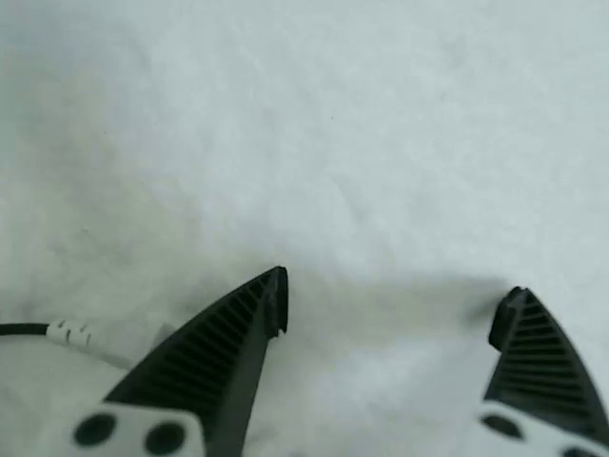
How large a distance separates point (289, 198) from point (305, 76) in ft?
0.12

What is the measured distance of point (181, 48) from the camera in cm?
12.2

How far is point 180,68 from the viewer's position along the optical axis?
0.12 meters

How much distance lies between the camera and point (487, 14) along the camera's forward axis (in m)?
0.12

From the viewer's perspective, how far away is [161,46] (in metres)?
0.12

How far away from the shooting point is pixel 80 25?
123mm

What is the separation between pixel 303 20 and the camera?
0.388 feet

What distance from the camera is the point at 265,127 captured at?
0.12 meters

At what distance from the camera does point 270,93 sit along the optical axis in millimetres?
122

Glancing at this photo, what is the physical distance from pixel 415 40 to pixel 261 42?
0.04 m

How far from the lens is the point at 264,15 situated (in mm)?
119

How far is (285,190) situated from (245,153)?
1.6 centimetres

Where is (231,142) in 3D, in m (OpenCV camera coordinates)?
(-0.024, -0.025, 0.126)

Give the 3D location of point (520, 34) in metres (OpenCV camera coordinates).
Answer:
(0.057, -0.052, 0.116)

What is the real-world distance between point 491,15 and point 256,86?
67 millimetres

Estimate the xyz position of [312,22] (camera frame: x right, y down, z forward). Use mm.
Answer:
(0, -57, 118)
